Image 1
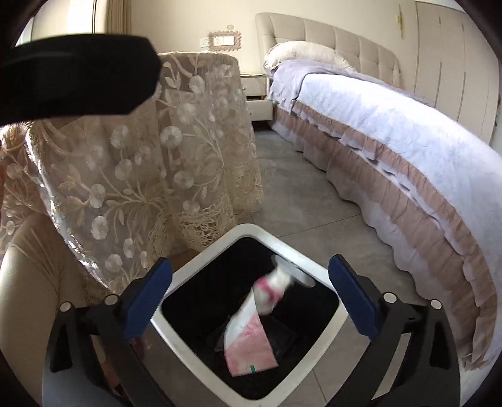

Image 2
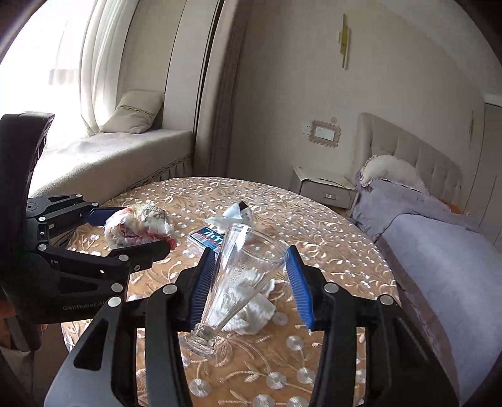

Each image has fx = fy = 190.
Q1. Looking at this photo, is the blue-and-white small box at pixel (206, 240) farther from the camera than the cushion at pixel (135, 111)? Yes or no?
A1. No

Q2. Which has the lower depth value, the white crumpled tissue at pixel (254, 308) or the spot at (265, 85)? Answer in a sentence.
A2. Looking at the white crumpled tissue at pixel (254, 308) and the spot at (265, 85), what sits nearer the lens is the white crumpled tissue at pixel (254, 308).

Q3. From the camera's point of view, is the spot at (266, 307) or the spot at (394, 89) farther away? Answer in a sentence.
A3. Depth comparison of the spot at (394, 89) and the spot at (266, 307): the farther is the spot at (394, 89).

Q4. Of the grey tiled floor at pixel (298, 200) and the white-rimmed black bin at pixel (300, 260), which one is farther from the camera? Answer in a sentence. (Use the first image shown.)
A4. Between the white-rimmed black bin at pixel (300, 260) and the grey tiled floor at pixel (298, 200), the greater distance from the camera belongs to the grey tiled floor.

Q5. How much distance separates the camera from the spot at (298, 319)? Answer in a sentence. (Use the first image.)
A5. The spot at (298, 319) has a depth from the camera of 326 millimeters.

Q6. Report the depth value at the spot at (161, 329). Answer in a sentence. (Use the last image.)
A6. The estimated depth of the spot at (161, 329) from the camera is 50 millimeters.

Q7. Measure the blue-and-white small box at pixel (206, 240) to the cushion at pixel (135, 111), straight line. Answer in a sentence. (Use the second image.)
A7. The direct distance between the blue-and-white small box at pixel (206, 240) and the cushion at pixel (135, 111) works out to 1135 millimeters.

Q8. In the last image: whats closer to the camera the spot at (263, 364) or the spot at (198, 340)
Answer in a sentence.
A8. Between the spot at (263, 364) and the spot at (198, 340), the one more in the foreground is the spot at (198, 340).

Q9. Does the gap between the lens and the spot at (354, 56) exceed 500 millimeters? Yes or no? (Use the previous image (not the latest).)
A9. Yes

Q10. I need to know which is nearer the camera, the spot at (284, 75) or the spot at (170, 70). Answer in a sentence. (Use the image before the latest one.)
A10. Of the spot at (170, 70) and the spot at (284, 75), the one nearer the lens is the spot at (170, 70).

